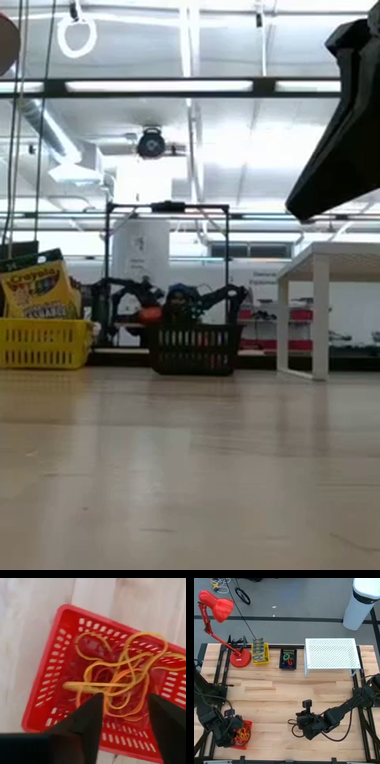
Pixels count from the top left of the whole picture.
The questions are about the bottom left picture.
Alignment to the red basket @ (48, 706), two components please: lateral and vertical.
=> Left: 0.075 m / down: 0.037 m
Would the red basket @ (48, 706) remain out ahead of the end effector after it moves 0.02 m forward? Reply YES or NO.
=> YES
